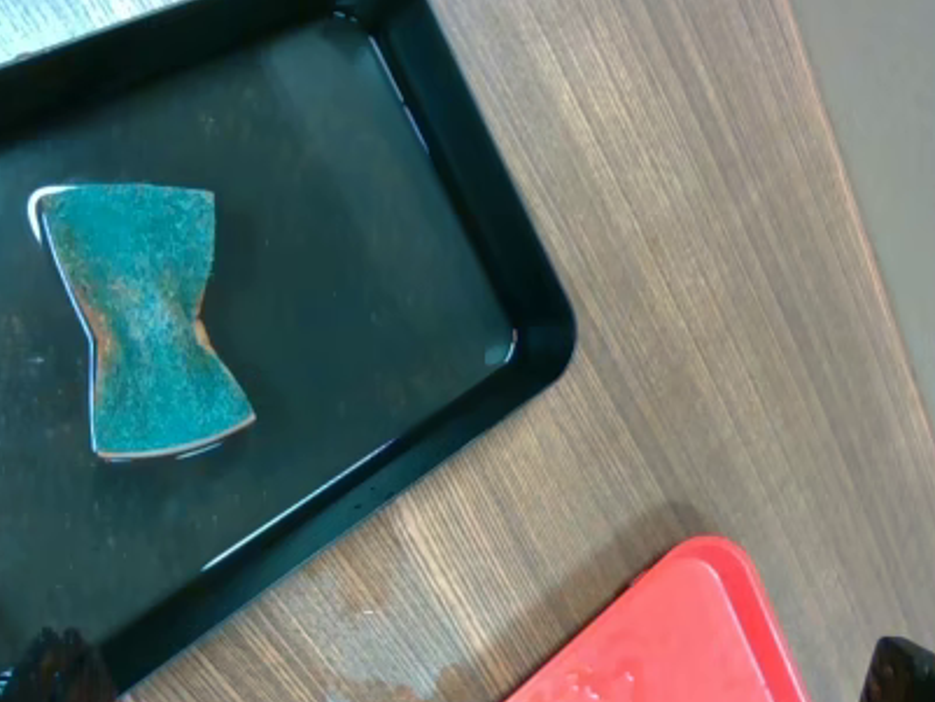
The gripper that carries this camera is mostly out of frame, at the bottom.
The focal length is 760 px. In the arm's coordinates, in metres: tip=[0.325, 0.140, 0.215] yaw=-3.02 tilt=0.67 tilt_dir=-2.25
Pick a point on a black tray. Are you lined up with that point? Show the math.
Black tray: pixel (276, 96)
Where the gripper would land if it went straight down: (192, 494)
Offset right in the picture ≈ 0.030 m
Offset up in the picture ≈ 0.160 m
Picture right, in the arm's axes = (cos(yaw), sin(yaw)) = (cos(-3.02), sin(-3.02)) = (-0.993, -0.121)
Picture up, in the arm's axes = (-sin(yaw), cos(yaw)) = (0.121, -0.993)
Move = offset right × picture right + offset up × picture up = 0.030 × (-0.993, -0.121) + 0.160 × (0.121, -0.993) = (-0.010, -0.163) m
Goal = tip + move = (0.325, 0.140) + (-0.010, -0.163) = (0.315, -0.023) m
Length of the move = √((-0.010)² + (-0.163)²) = 0.163 m
Lined up (within 0.02 m)? 0.163 ≥ 0.02, so no
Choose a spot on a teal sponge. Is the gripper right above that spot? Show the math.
Teal sponge: pixel (129, 232)
Where the gripper would land if it went straight down: (192, 494)
Offset right in the picture ≈ -0.026 m
Offset up in the picture ≈ 0.093 m
Picture right, in the arm's axes = (cos(yaw), sin(yaw)) = (cos(-3.02), sin(-3.02)) = (-0.993, -0.121)
Picture up, in the arm's axes = (-sin(yaw), cos(yaw)) = (0.121, -0.993)
Move = offset right × picture right + offset up × picture up = -0.026 × (-0.993, -0.121) + 0.093 × (0.121, -0.993) = (0.037, -0.089) m
Goal = tip + move = (0.325, 0.140) + (0.037, -0.089) = (0.362, 0.051) m
Length of the move = √(0.037² + (-0.089)²) = 0.096 m
Lined up (within 0.02 m)? 0.096 ≥ 0.02, so no
